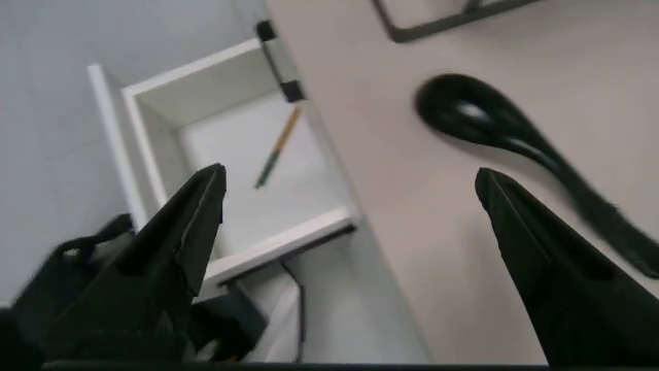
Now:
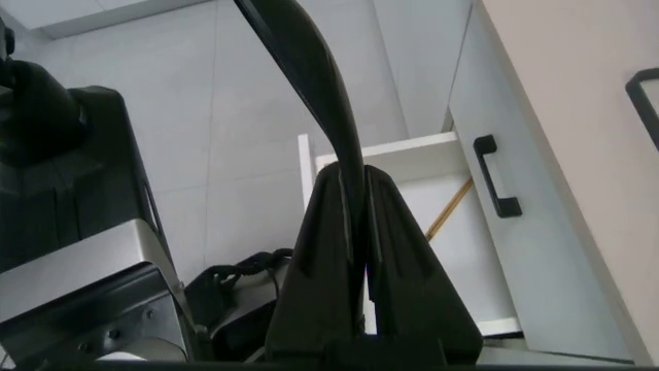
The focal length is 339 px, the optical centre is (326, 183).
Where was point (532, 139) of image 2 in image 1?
[261, 0]
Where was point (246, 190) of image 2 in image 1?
[95, 153]
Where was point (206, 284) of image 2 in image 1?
[58, 265]
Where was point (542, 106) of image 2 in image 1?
out of view
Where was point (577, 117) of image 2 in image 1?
out of view
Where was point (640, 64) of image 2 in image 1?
out of view
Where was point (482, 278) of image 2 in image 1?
[329, 179]
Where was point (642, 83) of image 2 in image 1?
out of view
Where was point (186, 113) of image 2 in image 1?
out of view
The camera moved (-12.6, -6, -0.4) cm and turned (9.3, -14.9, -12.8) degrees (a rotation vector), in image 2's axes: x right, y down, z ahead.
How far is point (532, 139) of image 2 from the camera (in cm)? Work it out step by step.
Match in image 1: (261, 0)
Lens distortion: small
With the camera's turn undone = (261, 0) rotated by (-9.3, 14.9, 12.8) degrees = (384, 66)
Disparity in x = 384 - 532 = -148 px
Pixels from centre = 384 - 326 = 58 px
Depth = (focal length * move right - pixels from centre * move ahead) / disparity = (339 * (-12.6) - 58 * (-0.4)) / (-148) = (-4271.4 - (-23.2)) / (-148) = -4248.2 / (-148) = 28.7 cm
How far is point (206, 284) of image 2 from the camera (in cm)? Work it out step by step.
Match in image 1: (58, 265)
Lens distortion: small
With the camera's turn undone = (58, 265) rotated by (-9.3, 14.9, 12.8) degrees = (157, 262)
Disparity in x = 157 - 206 = -49 px
Pixels from centre = 157 - 326 = -169 px
Depth = (focal length * move right - pixels from centre * move ahead) / disparity = (339 * (-12.6) - (-169) * (-0.4)) / (-49) = (-4271.4 - 67.6) / (-49) = -4339 / (-49) = 88.6 cm
